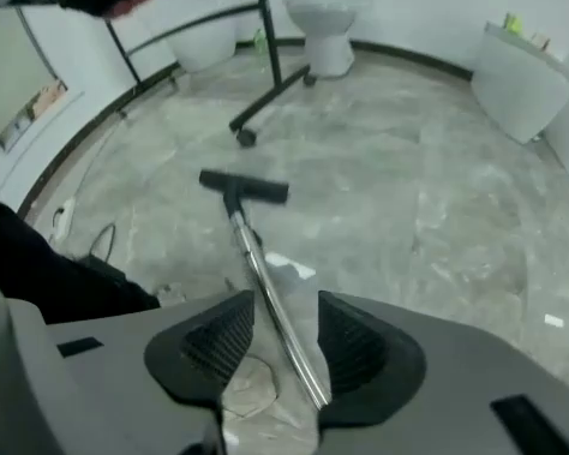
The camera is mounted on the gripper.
> Where in the image can you see the nozzle? If something is missing from the image, reply "none".
244,185
> Can the camera see the wand right now? (yes/no)
Yes.
> Estimate the true distance between the spot at 273,99 and the spot at 313,299. Use a full sentence.
The Euclidean distance from the spot at 273,99 to the spot at 313,299 measures 26.0 inches.
